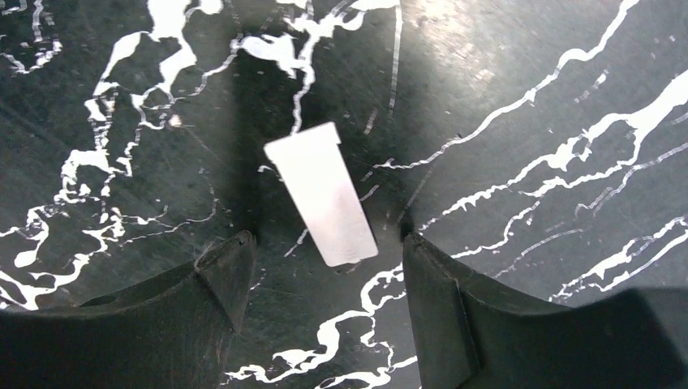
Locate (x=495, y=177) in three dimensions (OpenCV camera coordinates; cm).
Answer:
(5.8, -0.8, 13.5)

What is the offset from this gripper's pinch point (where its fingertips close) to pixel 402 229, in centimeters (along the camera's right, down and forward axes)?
(3.2, -0.4, 0.0)

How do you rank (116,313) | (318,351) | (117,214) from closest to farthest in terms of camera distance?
(116,313)
(117,214)
(318,351)

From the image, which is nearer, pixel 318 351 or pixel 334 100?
pixel 334 100

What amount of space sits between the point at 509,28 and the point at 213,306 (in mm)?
122

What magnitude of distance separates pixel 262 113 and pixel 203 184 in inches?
1.57

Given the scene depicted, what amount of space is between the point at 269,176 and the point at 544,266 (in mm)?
128

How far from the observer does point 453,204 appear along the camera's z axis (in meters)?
0.142

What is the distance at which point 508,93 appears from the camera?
118 mm

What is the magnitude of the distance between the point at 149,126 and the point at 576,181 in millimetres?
163

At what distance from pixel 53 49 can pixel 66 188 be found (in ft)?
0.183

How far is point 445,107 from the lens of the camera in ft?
0.398

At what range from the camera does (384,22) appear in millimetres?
108

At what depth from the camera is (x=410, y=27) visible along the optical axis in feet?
0.356

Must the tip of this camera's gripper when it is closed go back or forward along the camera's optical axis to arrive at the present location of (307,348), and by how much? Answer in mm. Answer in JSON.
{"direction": "forward", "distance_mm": 44}

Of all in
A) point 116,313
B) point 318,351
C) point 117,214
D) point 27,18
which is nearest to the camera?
point 116,313

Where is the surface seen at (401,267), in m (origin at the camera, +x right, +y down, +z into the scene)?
(0.026, 0.031, 0.160)

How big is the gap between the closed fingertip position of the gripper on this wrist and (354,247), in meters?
0.013

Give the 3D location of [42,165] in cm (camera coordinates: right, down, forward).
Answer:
(-11.8, -1.3, 13.6)

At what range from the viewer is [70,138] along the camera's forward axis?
0.130m

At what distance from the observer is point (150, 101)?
122mm

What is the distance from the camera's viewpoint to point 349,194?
0.456ft

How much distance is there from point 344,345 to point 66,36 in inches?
7.04

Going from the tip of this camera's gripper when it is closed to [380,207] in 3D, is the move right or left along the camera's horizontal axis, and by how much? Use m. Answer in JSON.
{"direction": "right", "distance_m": 0.022}

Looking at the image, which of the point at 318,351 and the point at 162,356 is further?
the point at 318,351

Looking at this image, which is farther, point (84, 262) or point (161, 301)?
point (84, 262)

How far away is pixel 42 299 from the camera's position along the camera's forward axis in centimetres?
17.7
